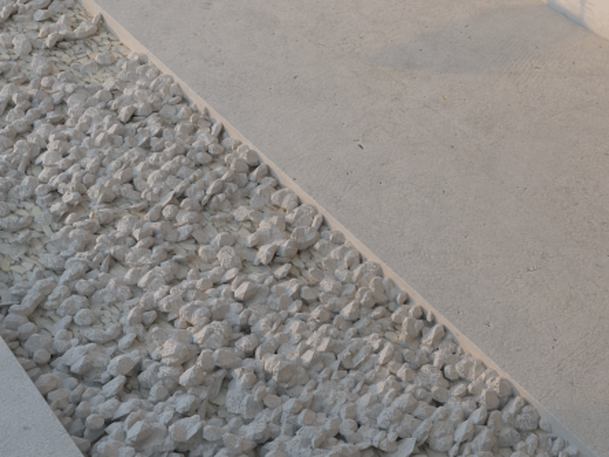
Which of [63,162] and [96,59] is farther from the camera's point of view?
[96,59]

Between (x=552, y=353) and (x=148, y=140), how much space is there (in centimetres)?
116

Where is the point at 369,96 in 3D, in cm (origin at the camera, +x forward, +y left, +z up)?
(320, -17, 34)

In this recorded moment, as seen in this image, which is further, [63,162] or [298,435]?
[63,162]

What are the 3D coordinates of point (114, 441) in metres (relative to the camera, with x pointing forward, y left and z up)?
(2.28, 0.36, -0.41)

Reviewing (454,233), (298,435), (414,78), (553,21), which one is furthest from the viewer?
(553,21)

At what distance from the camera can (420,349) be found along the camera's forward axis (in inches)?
102

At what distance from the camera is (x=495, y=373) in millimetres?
2505

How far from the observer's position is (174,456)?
7.58 ft

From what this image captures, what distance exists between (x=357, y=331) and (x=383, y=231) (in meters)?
0.28

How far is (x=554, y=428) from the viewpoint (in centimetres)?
241

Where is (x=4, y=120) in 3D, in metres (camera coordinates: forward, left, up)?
(3.16, 0.80, 0.29)

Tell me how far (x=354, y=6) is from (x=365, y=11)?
4cm

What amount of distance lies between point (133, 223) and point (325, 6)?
1072 millimetres

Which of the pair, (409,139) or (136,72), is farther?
(136,72)

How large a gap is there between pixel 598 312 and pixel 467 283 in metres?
0.27

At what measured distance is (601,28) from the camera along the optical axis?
11.3ft

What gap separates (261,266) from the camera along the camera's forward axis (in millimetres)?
2767

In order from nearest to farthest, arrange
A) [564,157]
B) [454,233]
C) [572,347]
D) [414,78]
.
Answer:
[572,347]
[454,233]
[564,157]
[414,78]

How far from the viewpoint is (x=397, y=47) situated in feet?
11.1

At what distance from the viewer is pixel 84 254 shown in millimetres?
2724

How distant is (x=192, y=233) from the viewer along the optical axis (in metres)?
2.81

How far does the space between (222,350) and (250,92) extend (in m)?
0.94
